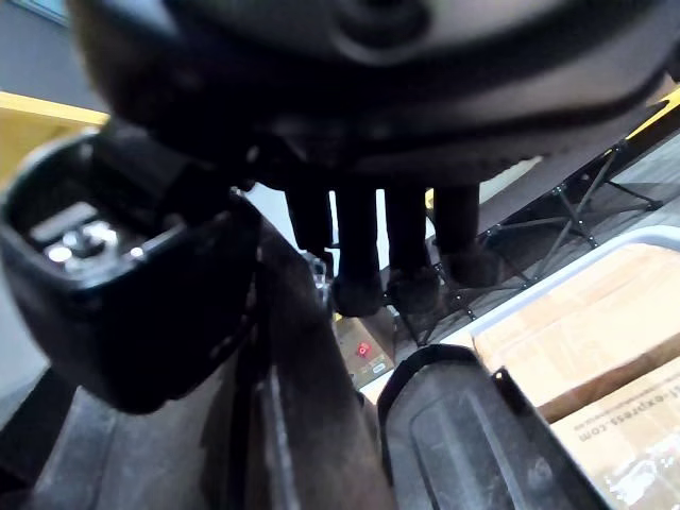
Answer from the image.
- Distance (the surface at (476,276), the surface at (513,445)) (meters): 0.05
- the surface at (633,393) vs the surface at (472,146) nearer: surface at (472,146)
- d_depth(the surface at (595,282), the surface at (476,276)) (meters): 0.24
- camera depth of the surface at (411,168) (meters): 0.06
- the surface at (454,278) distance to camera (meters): 0.12
